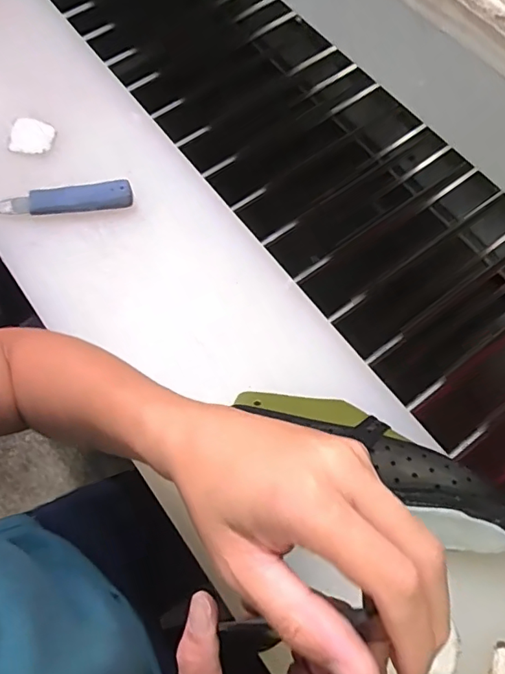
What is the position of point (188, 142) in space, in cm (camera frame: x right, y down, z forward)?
(-9.0, -27.2, 70.8)

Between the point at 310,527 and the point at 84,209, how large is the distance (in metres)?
0.473

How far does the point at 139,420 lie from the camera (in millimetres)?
302

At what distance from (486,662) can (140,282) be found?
45.8 centimetres

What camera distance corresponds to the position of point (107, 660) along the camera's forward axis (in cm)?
37.8

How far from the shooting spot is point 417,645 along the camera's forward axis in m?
0.211

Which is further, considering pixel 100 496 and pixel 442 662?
pixel 100 496

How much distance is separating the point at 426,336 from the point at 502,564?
1.362 feet

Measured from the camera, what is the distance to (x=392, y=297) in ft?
2.629

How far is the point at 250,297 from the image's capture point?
1.807ft

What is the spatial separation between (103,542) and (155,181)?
43.6cm

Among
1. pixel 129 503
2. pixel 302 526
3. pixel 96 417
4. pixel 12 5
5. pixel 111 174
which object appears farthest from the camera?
pixel 12 5

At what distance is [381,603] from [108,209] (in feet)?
1.613

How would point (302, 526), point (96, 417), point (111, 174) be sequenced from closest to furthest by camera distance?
point (302, 526) → point (96, 417) → point (111, 174)

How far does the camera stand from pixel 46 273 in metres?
0.555

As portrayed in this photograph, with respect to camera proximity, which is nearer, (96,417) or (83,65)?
(96,417)

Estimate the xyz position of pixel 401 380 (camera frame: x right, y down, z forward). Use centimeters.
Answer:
(22.4, 6.5, 79.2)

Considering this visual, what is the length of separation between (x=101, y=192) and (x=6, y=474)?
2.802ft

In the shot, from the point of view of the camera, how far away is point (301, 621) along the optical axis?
0.700 ft

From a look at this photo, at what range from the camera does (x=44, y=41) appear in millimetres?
693

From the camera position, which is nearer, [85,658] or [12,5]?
[85,658]

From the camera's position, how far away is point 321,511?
0.211 metres

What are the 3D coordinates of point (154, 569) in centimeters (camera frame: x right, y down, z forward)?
(-12.0, 28.2, 62.9)
